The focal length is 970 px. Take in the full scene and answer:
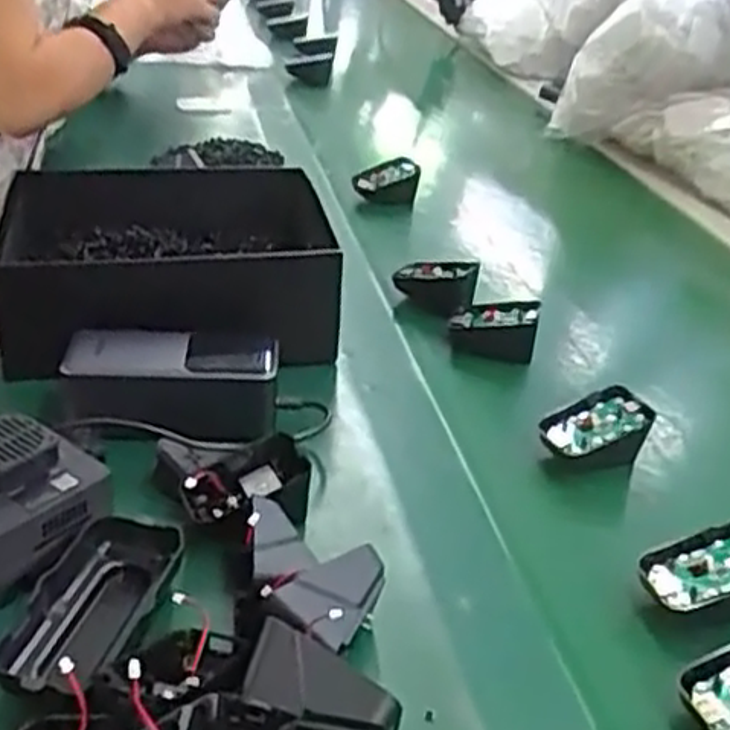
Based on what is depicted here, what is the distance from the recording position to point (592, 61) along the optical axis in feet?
4.114

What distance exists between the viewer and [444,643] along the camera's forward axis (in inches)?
20.58

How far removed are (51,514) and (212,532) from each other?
0.273ft

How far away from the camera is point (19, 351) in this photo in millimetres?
635

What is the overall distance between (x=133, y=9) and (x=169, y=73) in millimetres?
351

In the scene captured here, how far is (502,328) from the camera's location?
2.426 feet

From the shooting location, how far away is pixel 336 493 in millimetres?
564

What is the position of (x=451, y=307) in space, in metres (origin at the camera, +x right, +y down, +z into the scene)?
(0.072, -0.048, 0.802)

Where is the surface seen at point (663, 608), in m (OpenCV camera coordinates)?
(0.157, 0.128, 0.513)

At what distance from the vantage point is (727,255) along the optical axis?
107.1 centimetres

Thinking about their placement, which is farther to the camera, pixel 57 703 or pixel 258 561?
pixel 258 561

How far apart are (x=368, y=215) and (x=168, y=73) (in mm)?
594

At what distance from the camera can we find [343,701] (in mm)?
395

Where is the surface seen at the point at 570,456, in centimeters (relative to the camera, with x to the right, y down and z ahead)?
(13.3, 5.9, 62.8)

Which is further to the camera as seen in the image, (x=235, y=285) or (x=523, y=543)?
(x=235, y=285)

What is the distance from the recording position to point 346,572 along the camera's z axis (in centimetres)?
46.0

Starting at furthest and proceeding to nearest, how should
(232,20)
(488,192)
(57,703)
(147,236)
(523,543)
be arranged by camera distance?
(232,20)
(488,192)
(147,236)
(523,543)
(57,703)

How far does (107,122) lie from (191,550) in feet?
2.533

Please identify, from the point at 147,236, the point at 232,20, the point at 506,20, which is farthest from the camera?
the point at 506,20

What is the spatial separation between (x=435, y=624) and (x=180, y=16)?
91.7 cm

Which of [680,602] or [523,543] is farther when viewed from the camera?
[523,543]

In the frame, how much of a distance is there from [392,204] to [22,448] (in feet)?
2.023

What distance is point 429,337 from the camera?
0.754 meters
